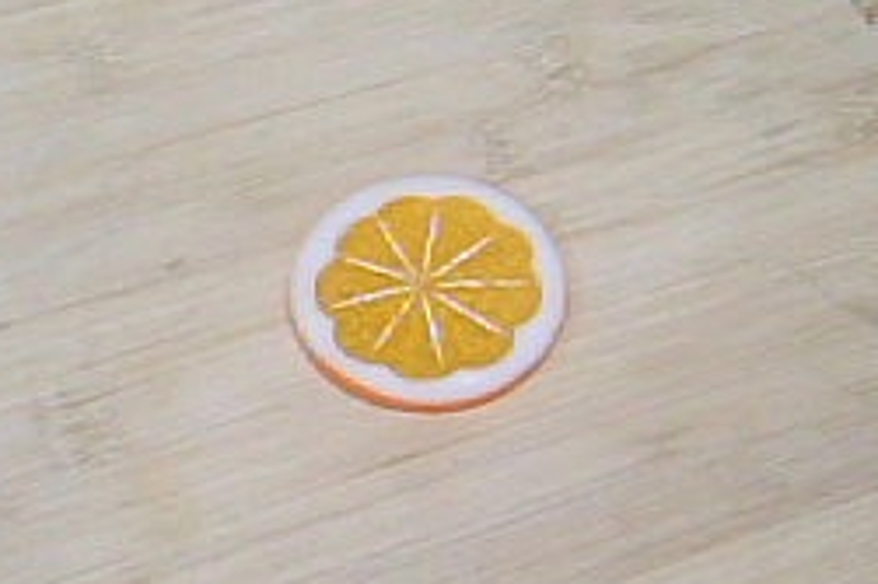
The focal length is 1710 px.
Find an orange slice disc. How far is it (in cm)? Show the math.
Position in the image: (428, 281)
Edge pixels: (292, 293), (564, 293)
Size in the image = 564 - 292 = 272 px
Actual size: about 5.6 cm
Distance = focal length * actual size / size in the image = 1710 * 5.6 / 272 = 35.2 cm
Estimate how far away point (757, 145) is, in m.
0.38
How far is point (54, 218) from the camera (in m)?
0.37
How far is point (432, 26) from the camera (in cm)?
40.7
